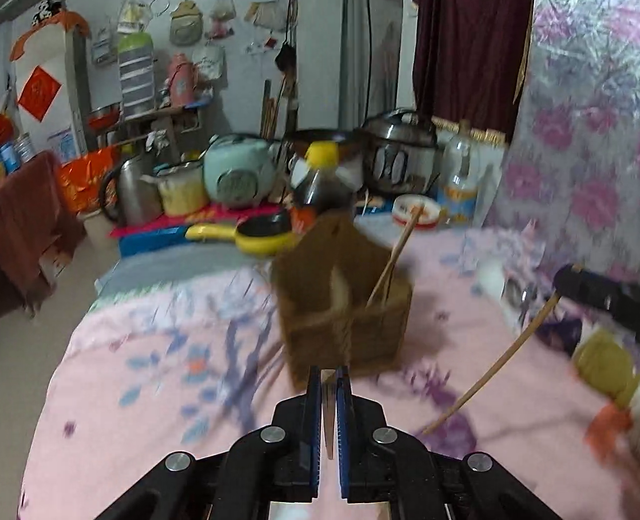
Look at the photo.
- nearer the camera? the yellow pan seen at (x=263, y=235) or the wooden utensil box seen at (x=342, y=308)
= wooden utensil box
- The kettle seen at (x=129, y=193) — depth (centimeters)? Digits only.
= 81.2
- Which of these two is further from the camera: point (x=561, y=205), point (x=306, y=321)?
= point (x=561, y=205)
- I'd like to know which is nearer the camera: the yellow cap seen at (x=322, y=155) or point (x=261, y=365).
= yellow cap seen at (x=322, y=155)
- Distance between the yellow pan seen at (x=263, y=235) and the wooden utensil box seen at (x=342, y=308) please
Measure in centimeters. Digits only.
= 40.2
